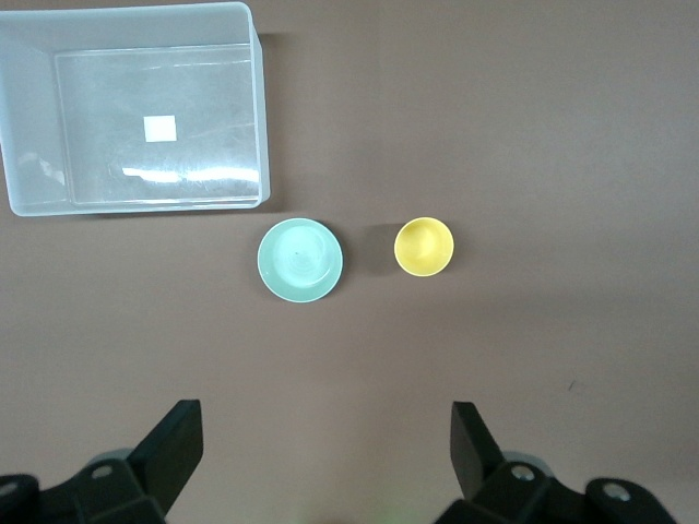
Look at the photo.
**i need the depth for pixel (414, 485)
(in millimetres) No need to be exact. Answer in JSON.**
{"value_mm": 688}

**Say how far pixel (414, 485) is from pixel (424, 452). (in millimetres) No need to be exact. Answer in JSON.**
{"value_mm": 60}

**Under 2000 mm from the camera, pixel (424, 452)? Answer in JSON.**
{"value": true}

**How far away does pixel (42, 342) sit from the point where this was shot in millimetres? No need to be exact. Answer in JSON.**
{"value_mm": 655}

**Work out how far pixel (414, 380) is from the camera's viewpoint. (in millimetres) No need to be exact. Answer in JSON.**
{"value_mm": 661}

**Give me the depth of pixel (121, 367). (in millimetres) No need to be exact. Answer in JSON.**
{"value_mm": 661}

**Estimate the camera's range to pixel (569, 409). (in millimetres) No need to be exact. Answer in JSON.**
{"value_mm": 666}

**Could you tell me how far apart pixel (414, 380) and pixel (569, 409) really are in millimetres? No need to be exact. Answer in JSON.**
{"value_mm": 252}

